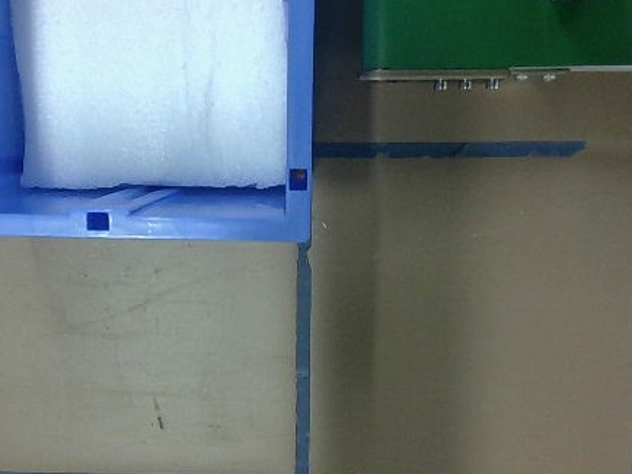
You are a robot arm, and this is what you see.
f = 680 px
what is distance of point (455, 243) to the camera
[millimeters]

465

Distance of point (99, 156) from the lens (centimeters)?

41.7

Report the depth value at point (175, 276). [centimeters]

46.3

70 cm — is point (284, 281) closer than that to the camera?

Yes

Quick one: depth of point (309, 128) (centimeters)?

31.3

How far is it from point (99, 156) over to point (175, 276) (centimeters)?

9.8

